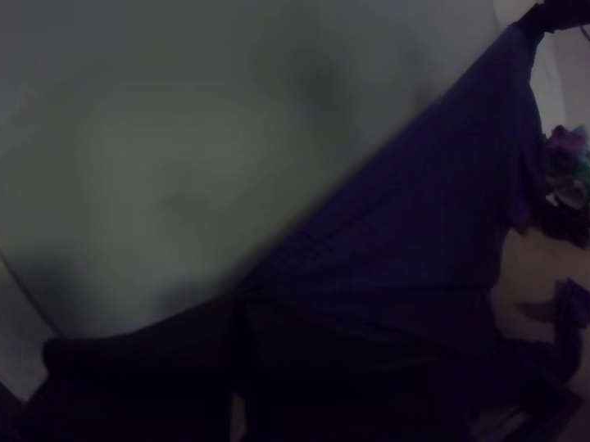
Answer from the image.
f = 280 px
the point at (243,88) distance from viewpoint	54.4 centimeters.
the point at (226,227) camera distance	62.1 centimeters.
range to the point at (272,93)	56.5 centimeters.
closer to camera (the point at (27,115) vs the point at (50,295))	The point at (27,115).
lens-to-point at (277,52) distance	54.2 centimeters.
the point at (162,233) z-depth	57.7 centimeters.
